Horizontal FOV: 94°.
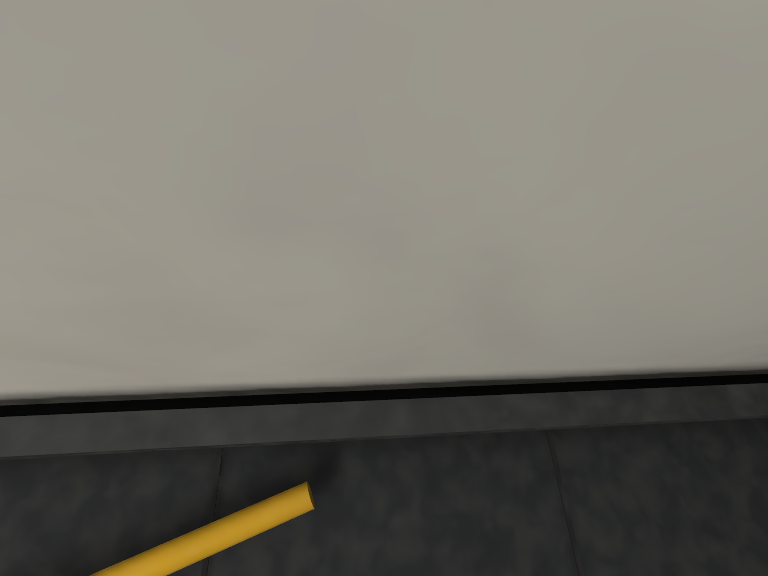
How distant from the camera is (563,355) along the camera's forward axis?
1.546 feet

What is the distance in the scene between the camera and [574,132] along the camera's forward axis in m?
0.136

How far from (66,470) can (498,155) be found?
739mm

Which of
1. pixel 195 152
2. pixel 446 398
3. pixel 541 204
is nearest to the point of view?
pixel 195 152

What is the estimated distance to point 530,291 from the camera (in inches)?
10.71

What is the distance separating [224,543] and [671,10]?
61.6cm

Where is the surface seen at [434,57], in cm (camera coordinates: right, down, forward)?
(1.5, -6.9, 10.7)

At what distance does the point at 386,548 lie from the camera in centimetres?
53.8

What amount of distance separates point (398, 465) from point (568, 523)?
281mm

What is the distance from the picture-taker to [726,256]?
0.777 ft

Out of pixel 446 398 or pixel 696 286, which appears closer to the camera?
pixel 696 286

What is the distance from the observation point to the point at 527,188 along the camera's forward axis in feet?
0.538

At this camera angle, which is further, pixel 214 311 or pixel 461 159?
pixel 214 311

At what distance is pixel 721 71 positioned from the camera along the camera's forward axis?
117 millimetres

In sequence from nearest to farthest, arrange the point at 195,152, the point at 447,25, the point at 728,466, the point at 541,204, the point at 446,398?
the point at 447,25
the point at 195,152
the point at 541,204
the point at 446,398
the point at 728,466

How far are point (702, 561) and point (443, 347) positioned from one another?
0.588m

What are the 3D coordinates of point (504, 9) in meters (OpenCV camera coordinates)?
(0.032, -0.075, 0.097)

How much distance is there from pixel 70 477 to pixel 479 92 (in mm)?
744

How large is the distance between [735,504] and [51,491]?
108.6 centimetres

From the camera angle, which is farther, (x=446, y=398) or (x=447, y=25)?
(x=446, y=398)

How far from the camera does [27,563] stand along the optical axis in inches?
19.50

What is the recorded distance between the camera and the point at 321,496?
0.559 m

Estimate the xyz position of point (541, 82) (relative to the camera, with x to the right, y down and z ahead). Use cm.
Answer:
(5.1, -6.6, 11.7)
